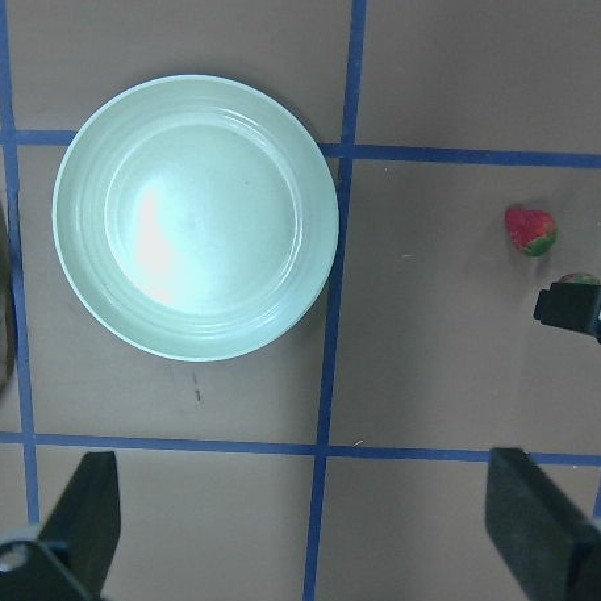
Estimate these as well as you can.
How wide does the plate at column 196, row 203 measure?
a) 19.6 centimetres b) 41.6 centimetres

a

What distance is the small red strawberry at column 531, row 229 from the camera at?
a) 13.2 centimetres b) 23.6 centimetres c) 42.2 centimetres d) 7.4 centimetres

c

